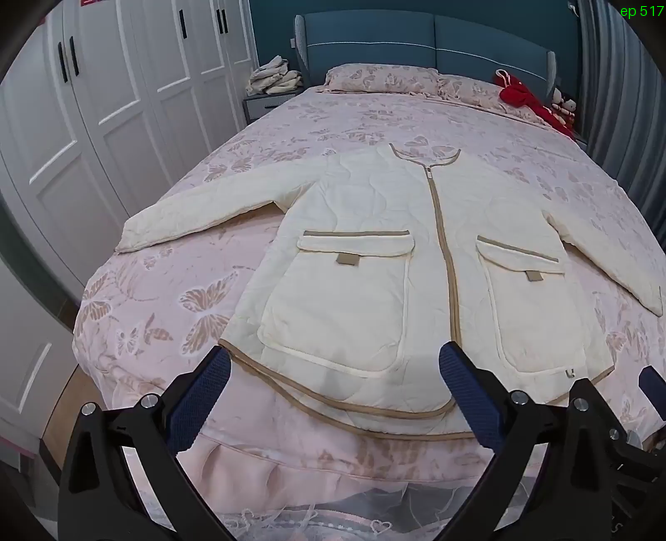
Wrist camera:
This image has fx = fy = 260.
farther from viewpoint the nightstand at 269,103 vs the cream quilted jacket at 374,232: the nightstand
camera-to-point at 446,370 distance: 0.097m
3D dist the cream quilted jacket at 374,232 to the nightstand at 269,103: 1.738m
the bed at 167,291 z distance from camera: 0.336m
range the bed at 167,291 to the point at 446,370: 0.387m
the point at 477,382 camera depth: 0.072m
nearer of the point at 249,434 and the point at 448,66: the point at 249,434
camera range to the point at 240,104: 1.560m
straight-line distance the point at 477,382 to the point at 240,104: 2.111m
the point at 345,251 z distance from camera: 0.338m
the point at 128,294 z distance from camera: 0.336m
